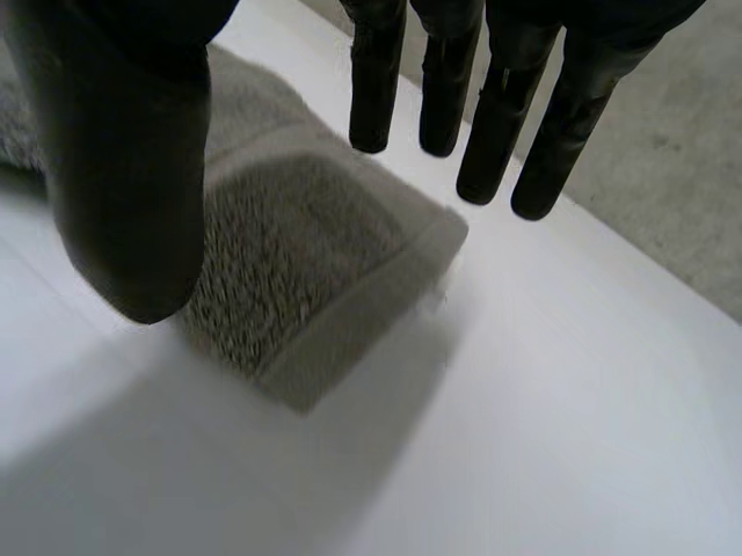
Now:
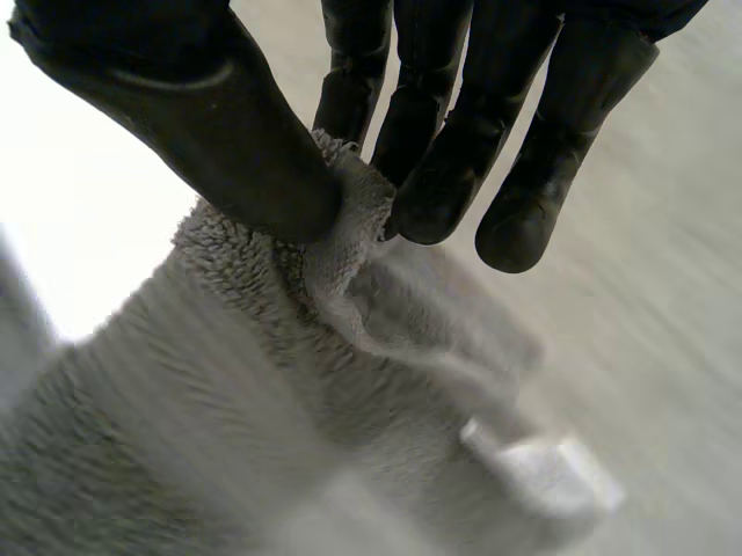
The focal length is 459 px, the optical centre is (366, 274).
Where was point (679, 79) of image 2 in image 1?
out of view
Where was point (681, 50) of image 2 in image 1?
out of view
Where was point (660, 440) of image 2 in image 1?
out of view
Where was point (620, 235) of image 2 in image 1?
out of view
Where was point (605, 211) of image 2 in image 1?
out of view
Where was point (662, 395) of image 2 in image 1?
out of view
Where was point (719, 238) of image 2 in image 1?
out of view
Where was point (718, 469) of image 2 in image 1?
out of view
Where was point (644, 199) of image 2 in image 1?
out of view
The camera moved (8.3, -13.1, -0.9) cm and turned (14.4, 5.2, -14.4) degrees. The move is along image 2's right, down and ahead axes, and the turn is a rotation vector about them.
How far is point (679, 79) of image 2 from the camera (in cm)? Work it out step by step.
Same point in image 1: out of view, so can't triangulate
Depth by eye ≈ 48.1 cm
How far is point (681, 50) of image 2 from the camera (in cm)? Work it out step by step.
Same point in image 1: out of view, so can't triangulate
Depth by eye ≈ 48.1 cm
